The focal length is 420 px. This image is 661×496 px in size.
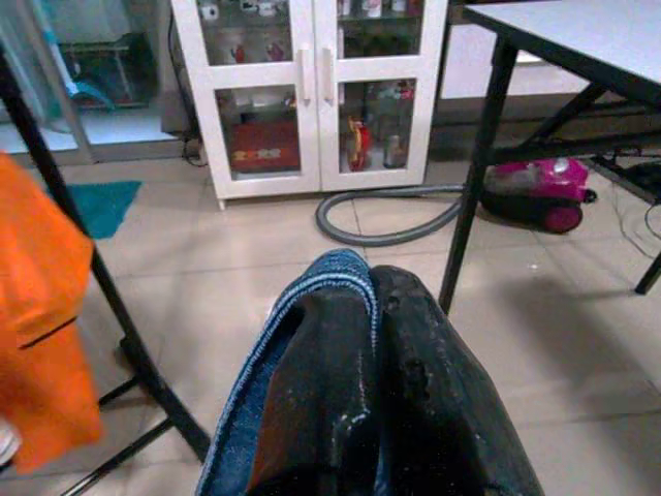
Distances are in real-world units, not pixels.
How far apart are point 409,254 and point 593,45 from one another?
2.436ft

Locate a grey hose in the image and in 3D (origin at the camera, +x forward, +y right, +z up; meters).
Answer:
(384, 240), at (1.169, 0.154, 0.009)

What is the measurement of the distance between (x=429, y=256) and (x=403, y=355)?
1109 millimetres

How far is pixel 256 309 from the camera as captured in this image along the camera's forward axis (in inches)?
40.24

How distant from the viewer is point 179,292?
107.3cm

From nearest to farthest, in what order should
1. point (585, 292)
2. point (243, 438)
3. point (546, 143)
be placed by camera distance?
point (243, 438)
point (546, 143)
point (585, 292)

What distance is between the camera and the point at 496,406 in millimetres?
61

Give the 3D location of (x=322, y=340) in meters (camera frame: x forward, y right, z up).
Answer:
(0.064, -0.001, -0.015)

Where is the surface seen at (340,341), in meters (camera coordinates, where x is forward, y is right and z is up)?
(0.064, 0.002, -0.015)

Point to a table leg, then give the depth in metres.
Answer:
(470, 176), 0.733 metres

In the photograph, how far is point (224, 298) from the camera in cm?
105.5

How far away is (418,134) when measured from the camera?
122.0 centimetres

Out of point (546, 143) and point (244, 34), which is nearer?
point (546, 143)

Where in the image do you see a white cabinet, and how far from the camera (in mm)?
[311,93], 1124 mm

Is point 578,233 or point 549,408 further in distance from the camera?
point 578,233

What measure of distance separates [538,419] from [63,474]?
2.914 feet

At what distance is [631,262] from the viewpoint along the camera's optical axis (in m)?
1.090

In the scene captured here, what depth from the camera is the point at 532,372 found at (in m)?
0.868

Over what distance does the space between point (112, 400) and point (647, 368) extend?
1102 millimetres

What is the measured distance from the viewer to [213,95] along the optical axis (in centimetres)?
111.2
